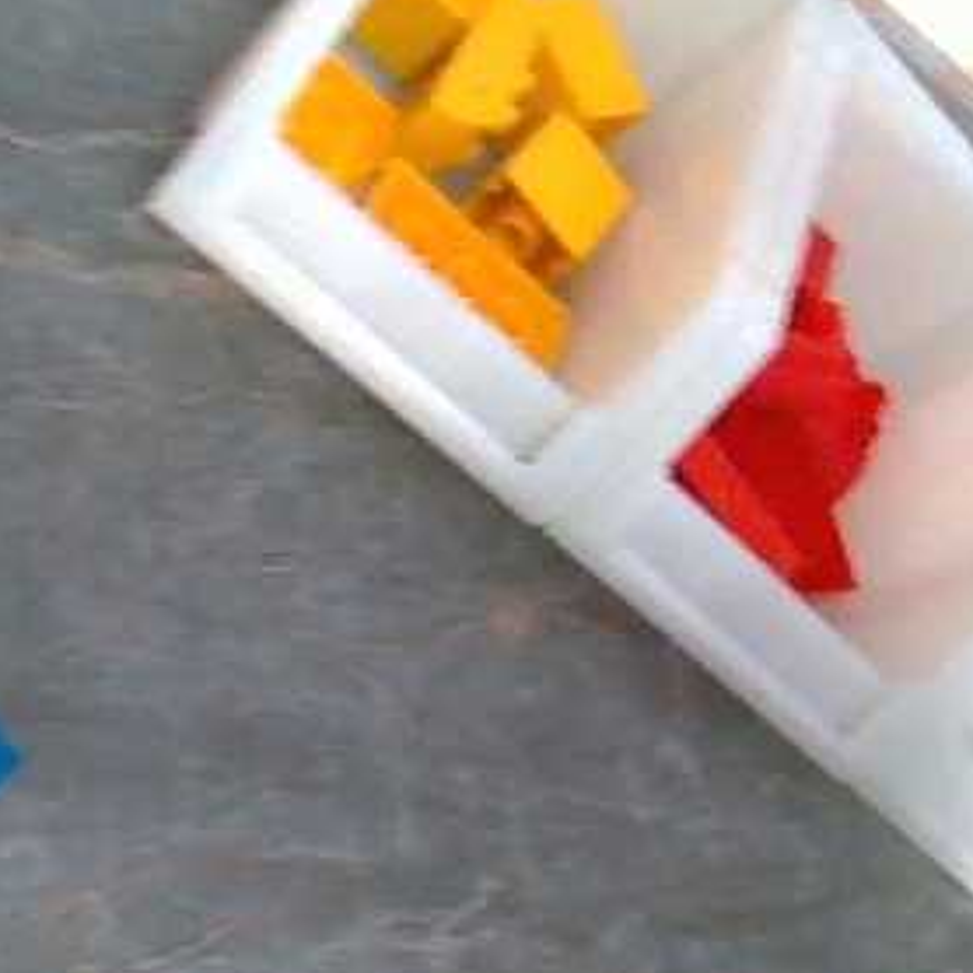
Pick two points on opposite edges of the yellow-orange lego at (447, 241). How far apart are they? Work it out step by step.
Real span ≈ 6.5 cm
Endpoints: (379, 179), (566, 348)
Span in the image = √((566 − 379)² + (348 − 179)²) = 252 px
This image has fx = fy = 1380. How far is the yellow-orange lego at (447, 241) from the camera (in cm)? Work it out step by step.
Depth = focal length × real span ÷ span in the image = 1380 × 6.5 ÷ 252 = 35.6 cm
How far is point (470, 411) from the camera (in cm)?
32.2
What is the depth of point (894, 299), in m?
0.444
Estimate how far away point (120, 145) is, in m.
0.330
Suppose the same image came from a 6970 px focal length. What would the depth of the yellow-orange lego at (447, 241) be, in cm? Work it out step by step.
Depth = focal length × real span ÷ span in the image = 6970 × 6.5 ÷ 252 = 179.8 cm
